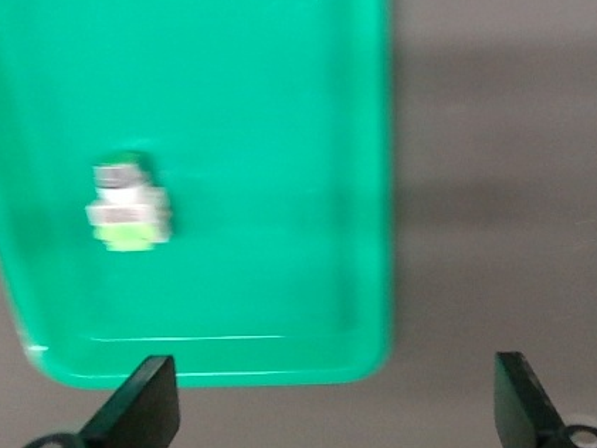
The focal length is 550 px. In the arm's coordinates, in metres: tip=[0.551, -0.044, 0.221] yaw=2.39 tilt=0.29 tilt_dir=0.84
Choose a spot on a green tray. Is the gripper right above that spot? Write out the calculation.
Green tray: at (356, 121)
Going straight down, the gripper lands at: (354, 164)
Error right in the image: about 0.002 m
Error up in the image: about 0.028 m
Image right, in the arm's axes = (cos(yaw), sin(yaw)) = (cos(2.39), sin(2.39)) = (-0.731, 0.683)
Image up, in the arm's axes = (-sin(yaw), cos(yaw)) = (-0.683, -0.731)
Move = error right * image right + error up * image up = 0.002 * (-0.731, 0.683) + 0.028 * (-0.683, -0.731) = (-0.021, -0.019) m
New position = tip + move = (0.551, -0.044) + (-0.021, -0.019) = (0.530, -0.063) m
Length of the move = sqrt((-0.021)^2 + (-0.019)^2) = 0.028 m
Lined up (within 0.02 m)? 0.028 >= 0.02, so no
